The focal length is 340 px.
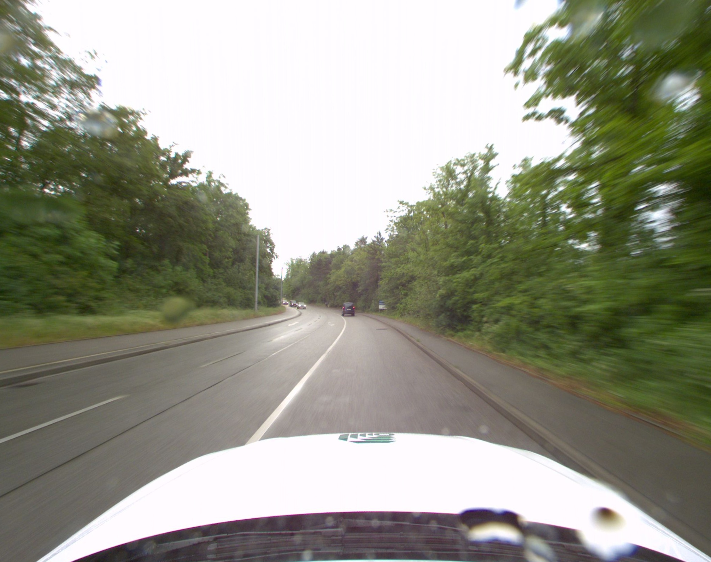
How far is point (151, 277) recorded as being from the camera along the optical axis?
2364 cm

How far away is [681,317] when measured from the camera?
5383 mm

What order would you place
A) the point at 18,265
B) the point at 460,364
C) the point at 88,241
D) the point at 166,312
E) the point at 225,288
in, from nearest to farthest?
1. the point at 460,364
2. the point at 18,265
3. the point at 88,241
4. the point at 166,312
5. the point at 225,288

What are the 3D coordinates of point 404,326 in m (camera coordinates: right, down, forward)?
(3.05, 2.83, 21.07)

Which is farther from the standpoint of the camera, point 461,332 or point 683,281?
point 461,332

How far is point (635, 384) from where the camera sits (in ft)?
15.9

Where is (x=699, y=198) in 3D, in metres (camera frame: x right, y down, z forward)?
(5.68, -1.34, 5.65)

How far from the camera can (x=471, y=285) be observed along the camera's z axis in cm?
1468

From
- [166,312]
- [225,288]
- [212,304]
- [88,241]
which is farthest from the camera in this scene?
[225,288]

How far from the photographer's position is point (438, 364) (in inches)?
332

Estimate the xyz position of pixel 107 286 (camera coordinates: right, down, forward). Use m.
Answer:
(-12.72, 0.32, 17.85)

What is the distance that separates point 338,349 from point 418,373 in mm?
4767

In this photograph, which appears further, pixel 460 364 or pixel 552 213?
pixel 552 213

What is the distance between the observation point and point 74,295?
1520 cm

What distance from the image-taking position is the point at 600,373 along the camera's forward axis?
17.7 ft

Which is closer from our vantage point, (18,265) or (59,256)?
(18,265)

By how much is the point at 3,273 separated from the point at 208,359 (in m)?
8.00

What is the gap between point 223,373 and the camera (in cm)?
780

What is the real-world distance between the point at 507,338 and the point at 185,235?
26831 mm

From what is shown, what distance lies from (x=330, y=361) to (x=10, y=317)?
35.5ft

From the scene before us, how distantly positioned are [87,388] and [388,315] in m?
32.0

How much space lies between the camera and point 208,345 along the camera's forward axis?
13.1 meters

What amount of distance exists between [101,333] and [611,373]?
16.3 meters
